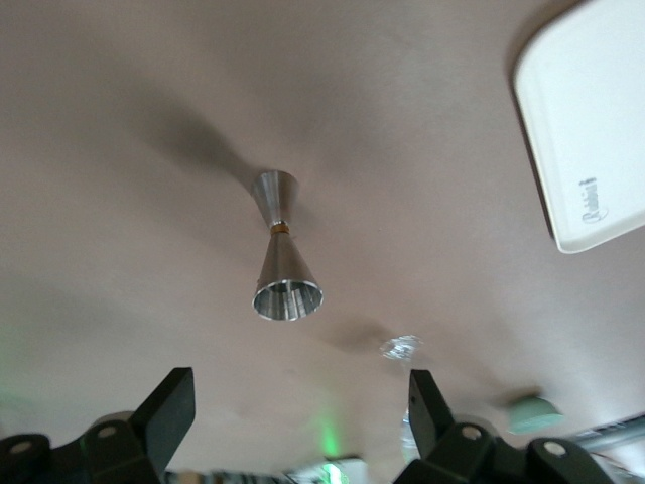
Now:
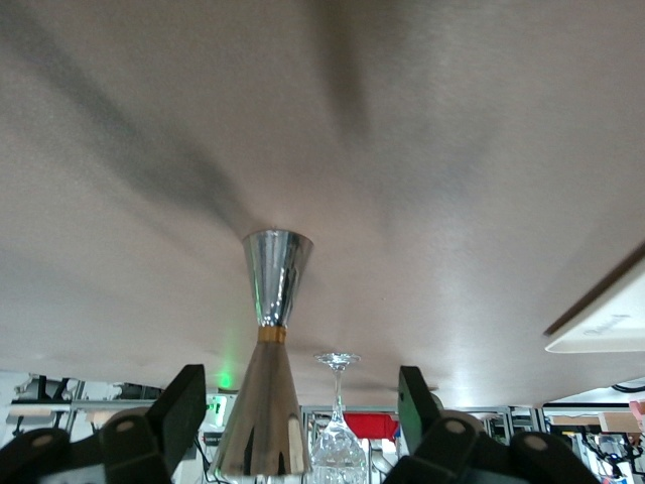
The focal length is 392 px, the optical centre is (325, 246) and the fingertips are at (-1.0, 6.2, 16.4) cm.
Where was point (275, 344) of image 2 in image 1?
[280, 233]
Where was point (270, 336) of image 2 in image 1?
[275, 229]
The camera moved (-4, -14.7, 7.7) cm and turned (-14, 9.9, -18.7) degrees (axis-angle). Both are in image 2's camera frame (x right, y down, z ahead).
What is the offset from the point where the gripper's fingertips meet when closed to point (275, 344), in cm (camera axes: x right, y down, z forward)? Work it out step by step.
Match in image 1: (280, 233)
Lens distortion: small
With the camera's turn undone = (280, 233) rotated by (14, -9.9, 18.7) degrees = (230, 107)
Parallax in y = 107 - 344 = -237 px
Pixels from centre = 107 - 246 = -139 px
Depth = (focal length * move down - pixels from centre * move ahead) / parallax = (392 * (-14.7) - (-139) * 7.7) / (-237) = (-5762.4 - (-1070.3)) / (-237) = -4692.1 / (-237) = 19.8 cm
Right of the camera = (x - centre x) * depth / focal length = (275 - 325) * 19.8 / 392 = -2.5 cm
Down from the camera = (y - centre y) * depth / focal length = (344 - 246) * 19.8 / 392 = 5.0 cm
Offset = (right, down, depth) - fingertips = (-2.5, 5.0, 19.8) - (-1.0, 6.2, 16.4) = (-1.5, -1.2, 3.4) cm
Between the fingers? no
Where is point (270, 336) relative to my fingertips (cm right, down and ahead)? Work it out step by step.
Match in image 1: (275, 229)
Lens distortion: small
With the camera's turn undone = (275, 229) rotated by (14, -9.9, 18.7) degrees = (226, 101)
Parallax in y = 101 - 336 = -235 px
Pixels from centre = 101 - 246 = -145 px
Depth = (focal length * move down - pixels from centre * move ahead) / parallax = (392 * (-14.7) - (-145) * 7.7) / (-235) = (-5762.4 - (-1116.5)) / (-235) = -4645.9 / (-235) = 19.8 cm
Right of the camera = (x - centre x) * depth / focal length = (270 - 325) * 19.8 / 392 = -2.8 cm
Down from the camera = (y - centre y) * depth / focal length = (336 - 246) * 19.8 / 392 = 4.5 cm
Offset = (right, down, depth) - fingertips = (-2.8, 4.5, 19.8) - (-1.0, 6.2, 16.4) = (-1.8, -1.7, 3.4) cm
Between the fingers? no
